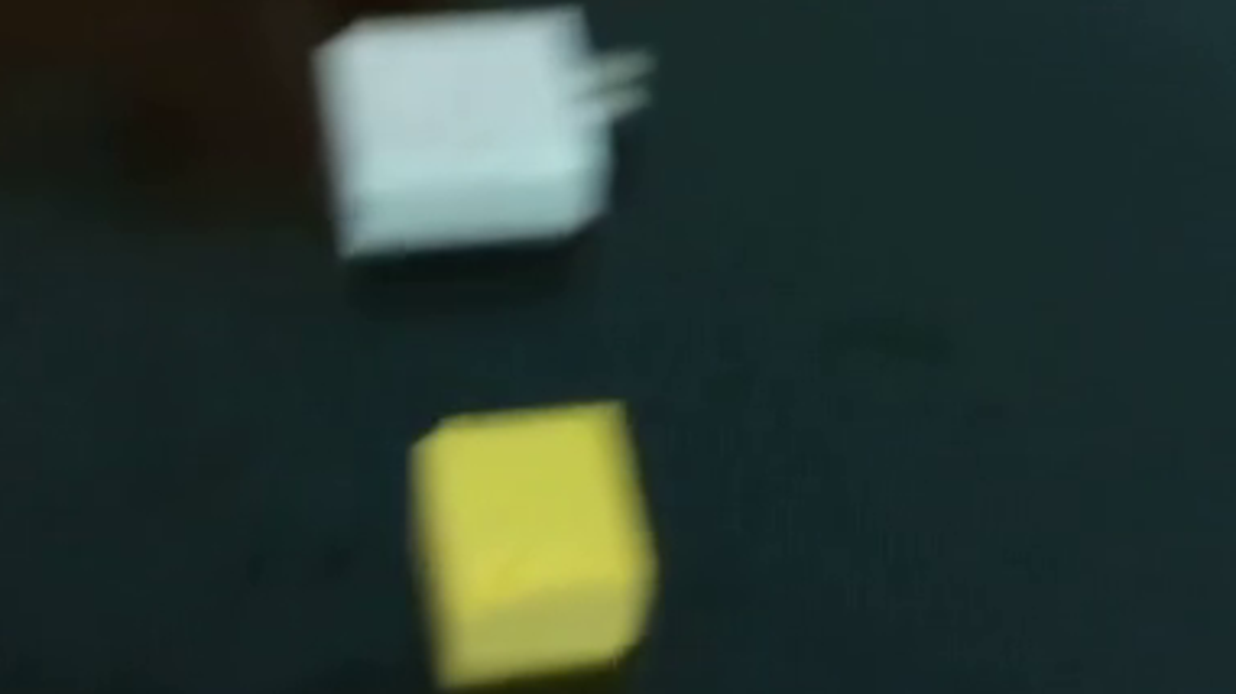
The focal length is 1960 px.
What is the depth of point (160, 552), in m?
0.386
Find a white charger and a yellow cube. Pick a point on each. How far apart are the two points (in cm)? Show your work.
White charger: pixel (465, 118), depth: about 42.5 cm
Yellow cube: pixel (530, 523), depth: about 35.9 cm
Gap across the image: about 7.9 cm
Depth gap = 42.5 - 35.9 = 6.6 cm
Total distance = sqrt(gap across the image^2 + depth gap^2) = sqrt(7.9^2 + 6.6^2) = 10.3 cm
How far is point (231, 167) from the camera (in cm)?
44.4
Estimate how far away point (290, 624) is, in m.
0.381
